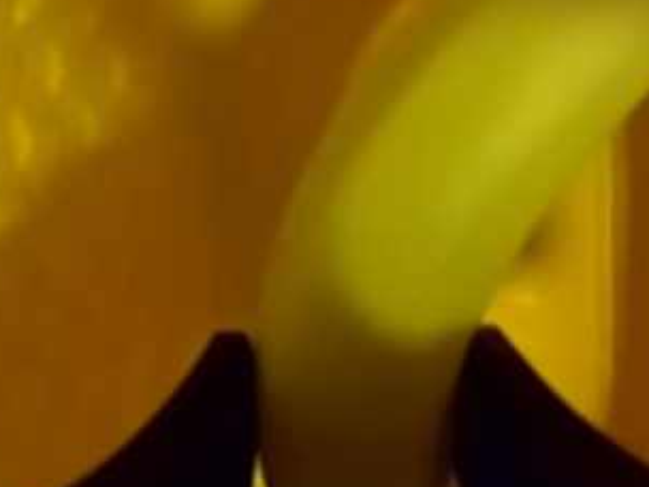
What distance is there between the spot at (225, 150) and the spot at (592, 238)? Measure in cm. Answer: About 10.3 centimetres, straight-line.
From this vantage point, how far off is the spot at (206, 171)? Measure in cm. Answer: Roughly 22.5 centimetres from the viewpoint.
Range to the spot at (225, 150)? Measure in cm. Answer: Its depth is about 22.2 centimetres.
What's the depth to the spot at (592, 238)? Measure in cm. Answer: Looks like 21.6 centimetres.
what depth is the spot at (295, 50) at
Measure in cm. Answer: Roughly 21.3 centimetres.
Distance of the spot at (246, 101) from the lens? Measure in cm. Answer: Around 21.9 centimetres.
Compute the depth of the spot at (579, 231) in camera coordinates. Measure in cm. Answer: It's 21.6 centimetres away.
